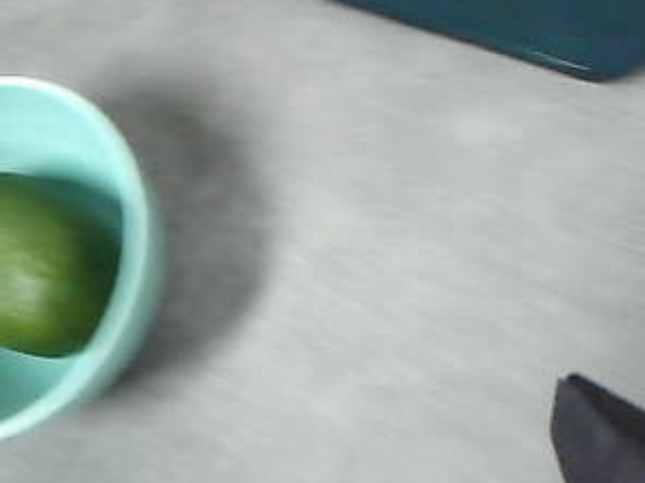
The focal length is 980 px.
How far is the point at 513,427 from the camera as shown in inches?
11.96

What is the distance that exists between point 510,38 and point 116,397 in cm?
17.9

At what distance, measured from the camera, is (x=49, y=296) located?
0.996 feet

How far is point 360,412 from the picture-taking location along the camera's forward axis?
0.316 m

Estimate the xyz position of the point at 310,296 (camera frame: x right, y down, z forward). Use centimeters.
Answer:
(-0.4, 1.8, 32.9)

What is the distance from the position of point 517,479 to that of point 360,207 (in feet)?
0.315

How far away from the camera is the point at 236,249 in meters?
0.341

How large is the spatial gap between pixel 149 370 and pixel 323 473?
69mm

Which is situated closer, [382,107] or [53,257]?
[53,257]

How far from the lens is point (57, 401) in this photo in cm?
28.3

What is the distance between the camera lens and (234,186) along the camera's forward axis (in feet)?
1.138

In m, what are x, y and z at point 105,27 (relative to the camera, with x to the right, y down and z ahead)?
(-0.085, -0.085, 0.378)

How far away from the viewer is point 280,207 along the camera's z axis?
34.0cm

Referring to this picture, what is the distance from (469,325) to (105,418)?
0.126m

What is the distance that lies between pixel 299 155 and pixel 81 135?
0.076 meters

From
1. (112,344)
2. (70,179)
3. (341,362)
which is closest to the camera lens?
(112,344)

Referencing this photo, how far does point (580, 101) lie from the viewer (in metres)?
0.323

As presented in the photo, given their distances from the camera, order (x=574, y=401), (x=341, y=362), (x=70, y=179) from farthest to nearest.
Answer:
(x=70, y=179)
(x=341, y=362)
(x=574, y=401)

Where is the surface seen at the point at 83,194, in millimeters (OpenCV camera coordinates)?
(-87, -17, 353)

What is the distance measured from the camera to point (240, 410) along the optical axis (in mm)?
325

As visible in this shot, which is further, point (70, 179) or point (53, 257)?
point (70, 179)

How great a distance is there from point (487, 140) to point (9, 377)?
0.594ft
